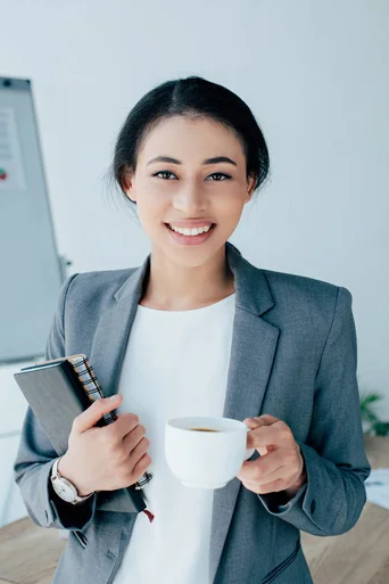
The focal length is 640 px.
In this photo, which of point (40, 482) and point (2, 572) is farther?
point (2, 572)

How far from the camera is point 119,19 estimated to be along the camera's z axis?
3229 millimetres

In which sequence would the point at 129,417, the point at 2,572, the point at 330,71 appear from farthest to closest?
the point at 330,71 > the point at 2,572 > the point at 129,417

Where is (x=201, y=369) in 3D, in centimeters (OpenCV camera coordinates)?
(1, 11, 92)

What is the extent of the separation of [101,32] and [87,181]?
76cm

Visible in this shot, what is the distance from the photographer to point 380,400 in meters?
3.41

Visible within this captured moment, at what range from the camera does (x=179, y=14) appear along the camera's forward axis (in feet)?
10.6

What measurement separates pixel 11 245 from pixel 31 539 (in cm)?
99

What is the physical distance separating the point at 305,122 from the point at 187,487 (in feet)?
8.78

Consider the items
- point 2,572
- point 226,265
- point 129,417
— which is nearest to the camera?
point 129,417

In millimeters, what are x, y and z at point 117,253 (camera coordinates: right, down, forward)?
(-410, -207, 3412)

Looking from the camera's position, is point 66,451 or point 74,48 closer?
point 66,451

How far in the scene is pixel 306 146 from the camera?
10.7 ft

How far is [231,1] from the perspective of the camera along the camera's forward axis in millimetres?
3187

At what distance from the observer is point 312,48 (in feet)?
10.5

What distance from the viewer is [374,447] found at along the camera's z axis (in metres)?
2.37

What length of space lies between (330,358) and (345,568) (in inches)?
34.6

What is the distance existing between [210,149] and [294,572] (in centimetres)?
61

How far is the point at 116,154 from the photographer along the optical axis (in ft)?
3.30

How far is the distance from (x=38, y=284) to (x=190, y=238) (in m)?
1.53

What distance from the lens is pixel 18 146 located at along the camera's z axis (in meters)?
2.27

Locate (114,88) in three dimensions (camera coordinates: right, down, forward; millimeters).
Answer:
(-414, -1052, 3289)

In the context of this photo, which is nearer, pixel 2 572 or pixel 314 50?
pixel 2 572
